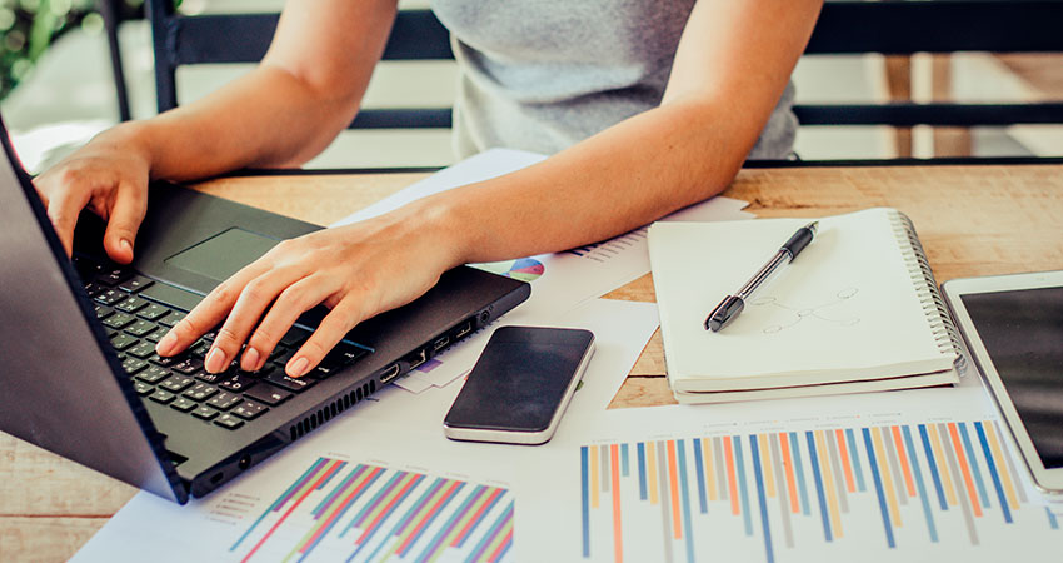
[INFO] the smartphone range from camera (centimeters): 79.3
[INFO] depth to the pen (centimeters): 86.7
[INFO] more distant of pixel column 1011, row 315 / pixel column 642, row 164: pixel column 642, row 164
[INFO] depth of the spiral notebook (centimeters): 84.5
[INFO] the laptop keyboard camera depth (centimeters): 80.0
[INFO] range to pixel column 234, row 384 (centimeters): 78.1
